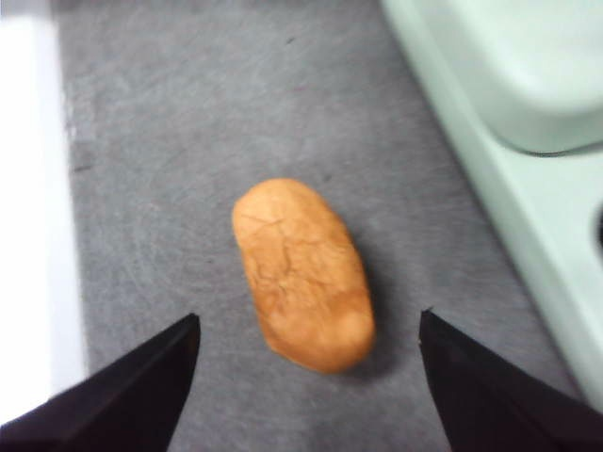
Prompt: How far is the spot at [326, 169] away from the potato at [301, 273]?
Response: 0.092 m

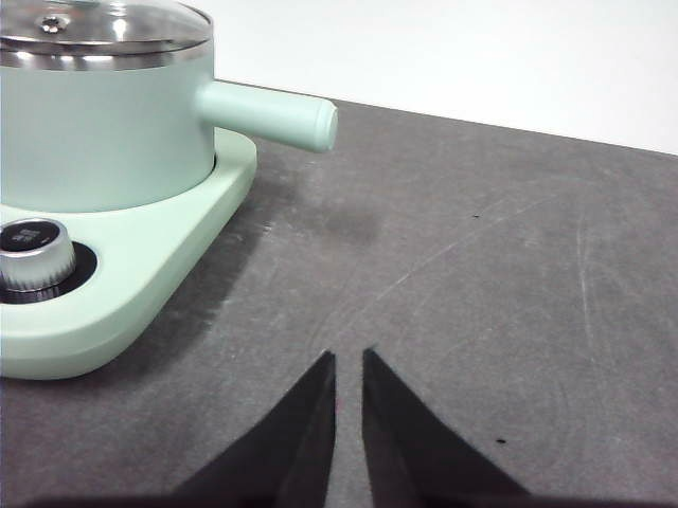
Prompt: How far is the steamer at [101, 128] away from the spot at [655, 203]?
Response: 0.546 m

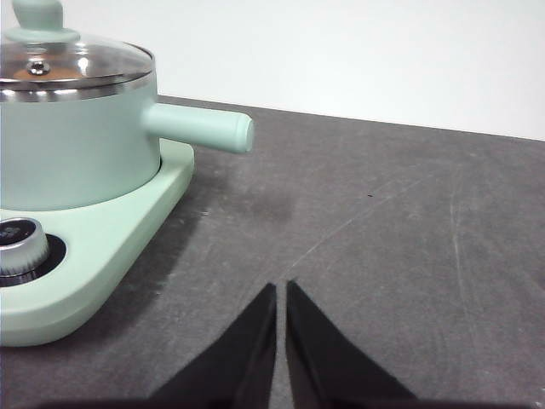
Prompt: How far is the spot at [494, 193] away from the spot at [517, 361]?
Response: 0.279 m

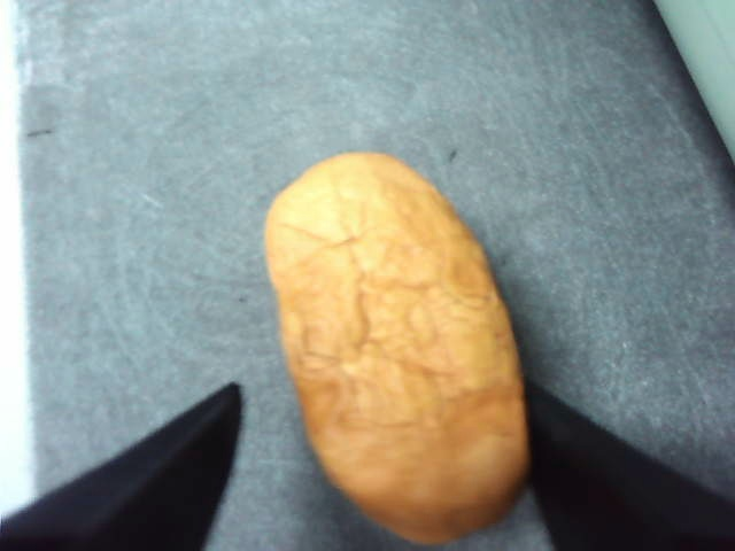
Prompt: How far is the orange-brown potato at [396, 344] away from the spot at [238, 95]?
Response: 0.121 m

